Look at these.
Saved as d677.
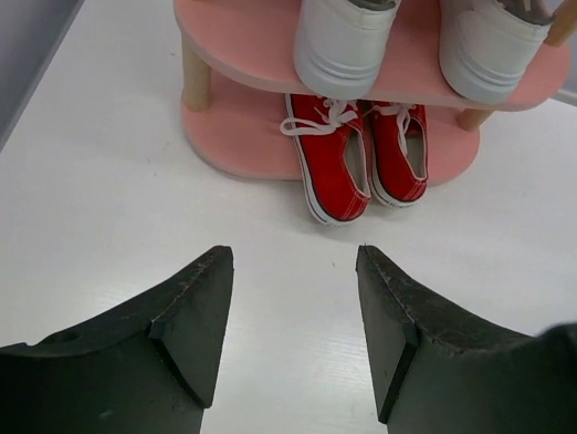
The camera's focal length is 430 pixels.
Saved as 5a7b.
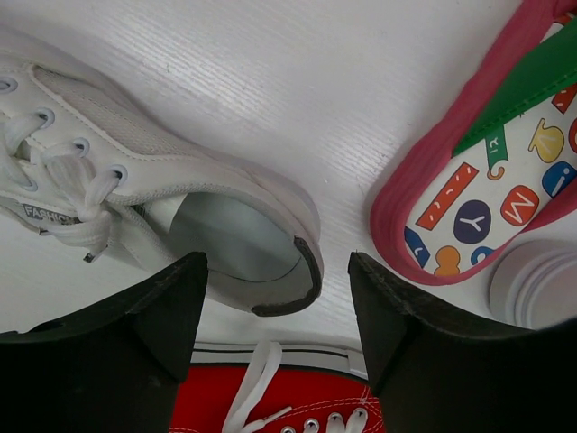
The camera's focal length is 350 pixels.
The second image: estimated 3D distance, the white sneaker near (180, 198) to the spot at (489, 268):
8.6 inches.
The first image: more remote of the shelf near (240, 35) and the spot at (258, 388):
The spot at (258, 388).
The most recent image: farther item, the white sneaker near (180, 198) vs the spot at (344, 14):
The spot at (344, 14).
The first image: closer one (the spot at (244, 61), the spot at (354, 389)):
The spot at (244, 61).
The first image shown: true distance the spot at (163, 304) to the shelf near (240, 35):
12.1 inches.
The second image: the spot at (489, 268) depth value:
9.9 inches.
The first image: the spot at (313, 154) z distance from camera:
18.6 inches.
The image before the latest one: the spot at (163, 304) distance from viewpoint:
3.7 inches.
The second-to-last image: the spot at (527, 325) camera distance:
20.5 inches.
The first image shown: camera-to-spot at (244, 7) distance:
14.3 inches.
